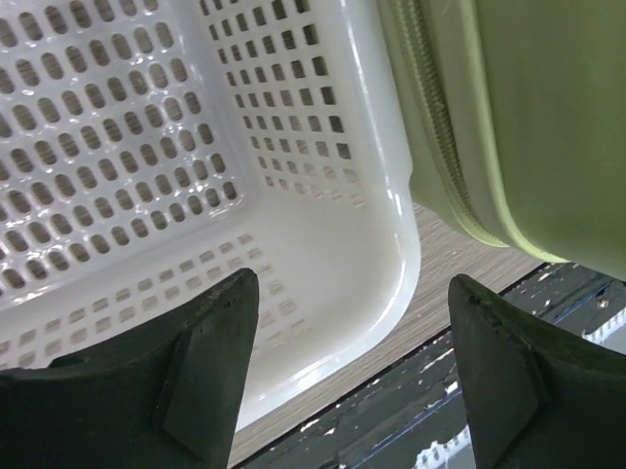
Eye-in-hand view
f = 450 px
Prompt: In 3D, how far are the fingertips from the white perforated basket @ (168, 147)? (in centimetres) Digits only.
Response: 12.7

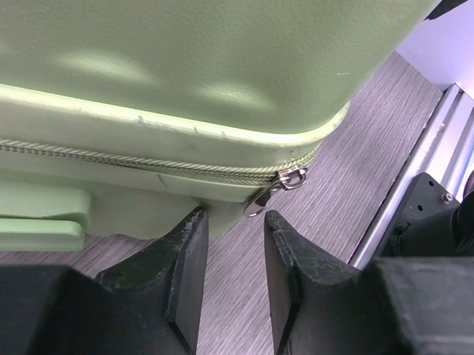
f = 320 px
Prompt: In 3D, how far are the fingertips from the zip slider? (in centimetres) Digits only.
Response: 4.5

